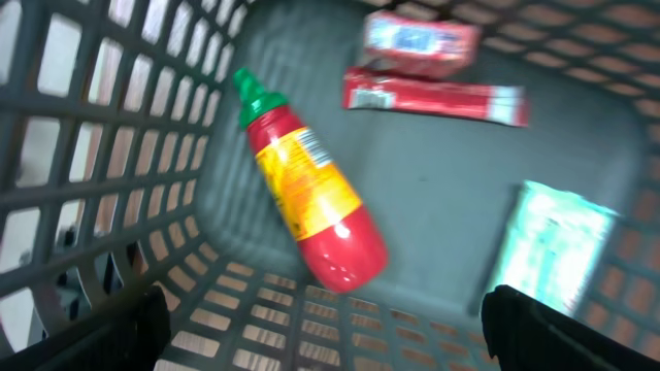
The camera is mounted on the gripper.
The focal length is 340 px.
Q1. If a hook dragged the basket at pixel (155, 133) horizontally until it lined up with the picture's centre, would it move left or right?
A1. right

Q2. Trimming the image from the top edge downward, which of the barcode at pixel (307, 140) or the red bottle at pixel (333, 230) stays visible longer?
A2. the red bottle

